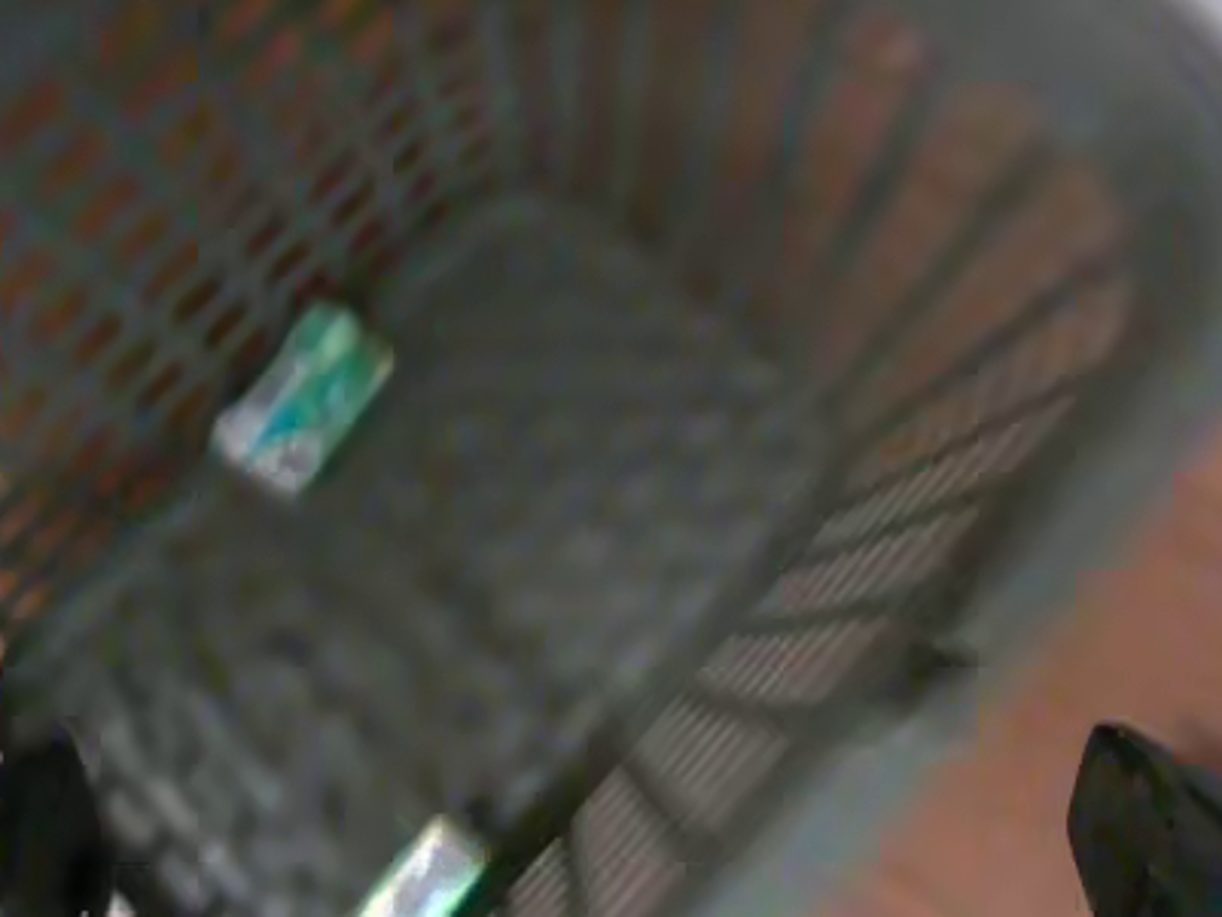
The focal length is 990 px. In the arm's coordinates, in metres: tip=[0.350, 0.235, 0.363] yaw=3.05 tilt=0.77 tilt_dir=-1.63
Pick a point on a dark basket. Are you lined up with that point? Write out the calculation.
Dark basket: pixel (781, 181)
Going straight down, the gripper lands at: (609, 762)
Offset right in the picture ≈ 0.062 m
Offset up in the picture ≈ 0.197 m
Picture right, in the arm's axes = (cos(yaw), sin(yaw)) = (cos(3.05), sin(3.05)) = (-0.996, 0.091)
Picture up, in the arm's axes = (-sin(yaw), cos(yaw)) = (-0.091, -0.996)
Move = offset right × picture right + offset up × picture up = 0.062 × (-0.996, 0.091) + 0.197 × (-0.091, -0.996) = (-0.080, -0.191) m
New position = tip + move = (0.350, 0.235) + (-0.080, -0.191) = (0.270, 0.044) m
Length of the move = √((-0.080)² + (-0.191)²) = 0.207 m
Lined up (within 0.02 m)? 0.207 ≥ 0.02, so no
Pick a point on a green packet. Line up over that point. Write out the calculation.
Green packet: pixel (278, 431)
Going straight down, the gripper lands at: (609, 762)
Offset right in the picture ≈ -0.138 m
Offset up in the picture ≈ 0.132 m
Picture right, in the arm's axes = (cos(yaw), sin(yaw)) = (cos(3.05), sin(3.05)) = (-0.996, 0.091)
Picture up, in the arm's axes = (-sin(yaw), cos(yaw)) = (-0.091, -0.996)
Move = offset right × picture right + offset up × picture up = -0.138 × (-0.996, 0.091) + 0.132 × (-0.091, -0.996) = (0.125, -0.144) m
New position = tip + move = (0.350, 0.235) + (0.125, -0.144) = (0.475, 0.091) m
Length of the move = √(0.125² + (-0.144)²) = 0.191 m
Lined up before moving (within 0.02 m)? 0.191 ≥ 0.02, so no
